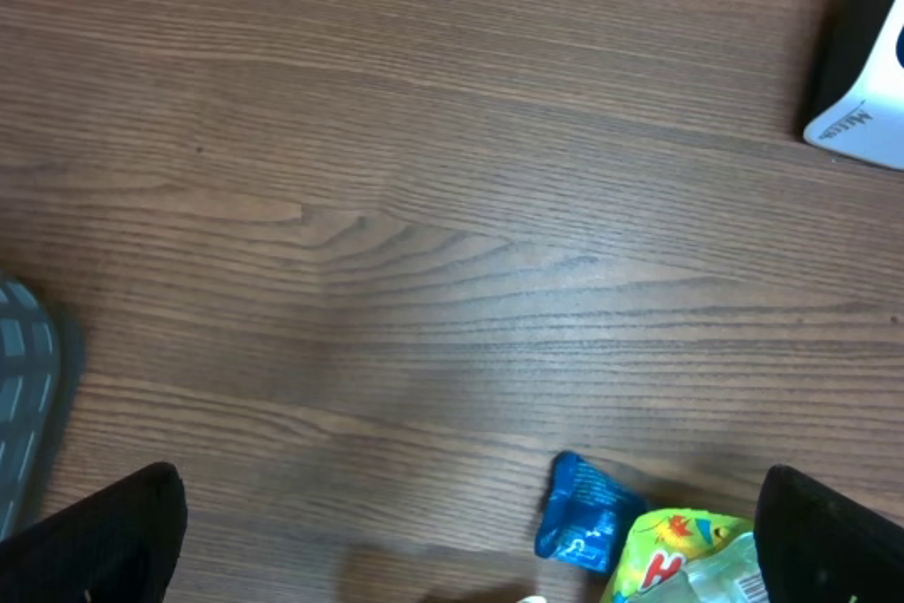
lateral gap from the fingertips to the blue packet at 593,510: right 75 mm
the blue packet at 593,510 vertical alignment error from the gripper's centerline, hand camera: down 171 mm
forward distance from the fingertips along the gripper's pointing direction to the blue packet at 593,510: 157 mm
